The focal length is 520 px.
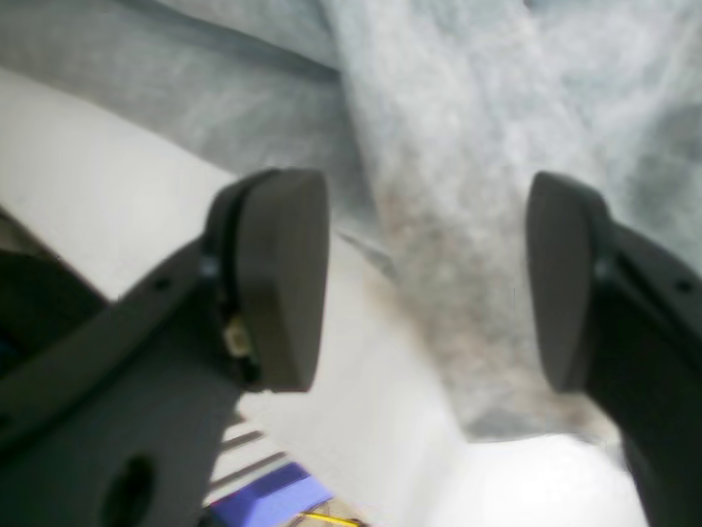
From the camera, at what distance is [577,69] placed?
144 millimetres

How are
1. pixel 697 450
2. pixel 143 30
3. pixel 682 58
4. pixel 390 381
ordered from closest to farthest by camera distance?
1. pixel 697 450
2. pixel 682 58
3. pixel 390 381
4. pixel 143 30

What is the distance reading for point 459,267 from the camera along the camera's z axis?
0.159m

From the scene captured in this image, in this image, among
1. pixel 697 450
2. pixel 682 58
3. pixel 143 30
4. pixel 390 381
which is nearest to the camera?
pixel 697 450

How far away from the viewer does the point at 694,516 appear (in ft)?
0.208

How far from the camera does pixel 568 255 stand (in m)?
0.087

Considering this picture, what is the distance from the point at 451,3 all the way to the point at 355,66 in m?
0.036

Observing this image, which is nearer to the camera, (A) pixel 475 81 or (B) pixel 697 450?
(B) pixel 697 450

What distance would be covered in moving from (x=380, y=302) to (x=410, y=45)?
93mm

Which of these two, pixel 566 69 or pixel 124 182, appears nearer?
pixel 566 69

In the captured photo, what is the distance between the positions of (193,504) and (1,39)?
35.1cm

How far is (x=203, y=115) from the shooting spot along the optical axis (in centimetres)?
25.0

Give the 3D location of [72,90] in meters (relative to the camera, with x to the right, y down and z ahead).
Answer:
(-0.147, -0.094, 0.299)

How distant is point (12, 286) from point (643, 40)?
3.162ft

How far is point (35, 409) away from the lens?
0.202 ft

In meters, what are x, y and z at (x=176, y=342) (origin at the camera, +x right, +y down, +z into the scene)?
(-0.024, 0.011, 0.078)

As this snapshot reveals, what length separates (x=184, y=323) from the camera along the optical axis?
80 mm

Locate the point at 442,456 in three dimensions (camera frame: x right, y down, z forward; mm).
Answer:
(33, 69, 187)

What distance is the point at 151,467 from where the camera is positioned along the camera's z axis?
7.5cm

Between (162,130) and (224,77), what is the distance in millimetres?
43

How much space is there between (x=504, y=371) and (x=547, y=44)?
100mm

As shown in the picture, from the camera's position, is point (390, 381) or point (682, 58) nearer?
point (682, 58)

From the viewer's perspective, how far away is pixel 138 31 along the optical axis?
0.902ft
